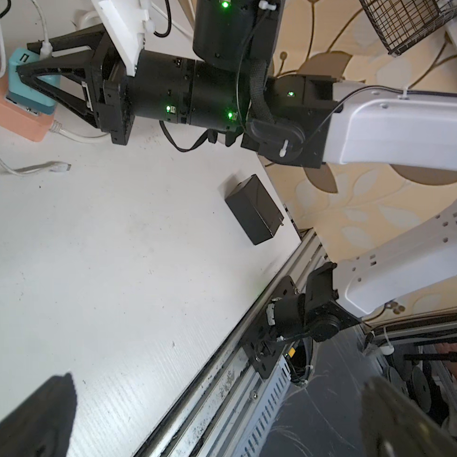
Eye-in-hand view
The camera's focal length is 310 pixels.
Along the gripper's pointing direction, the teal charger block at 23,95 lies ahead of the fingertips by 27.3 centimeters.
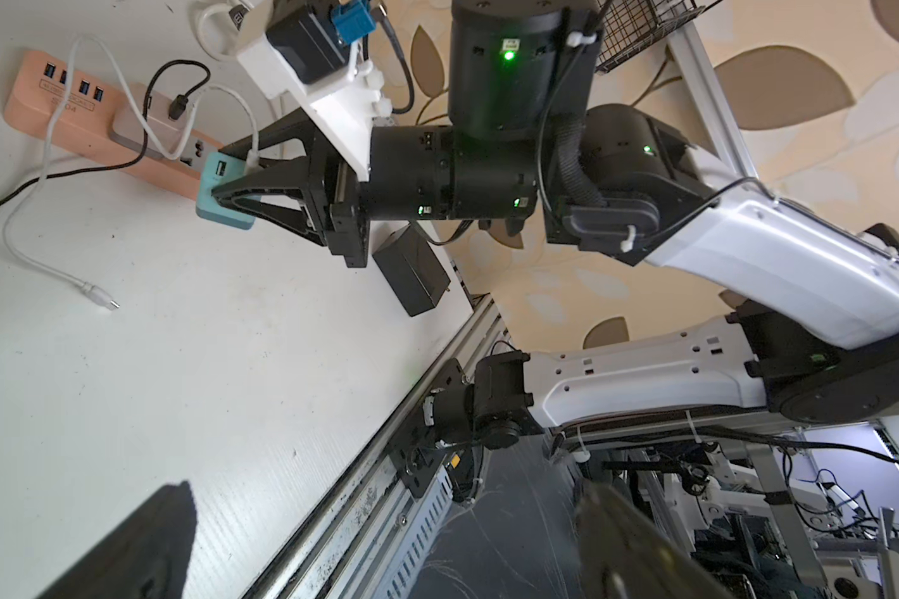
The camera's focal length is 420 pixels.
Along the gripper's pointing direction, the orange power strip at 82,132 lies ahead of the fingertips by 26.3 centimeters.
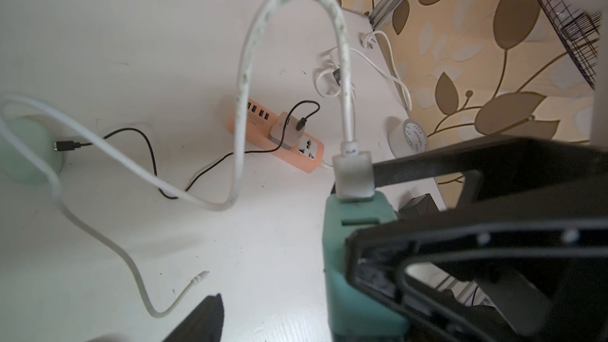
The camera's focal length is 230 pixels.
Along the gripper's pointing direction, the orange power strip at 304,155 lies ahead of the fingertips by 28.7 centimeters.
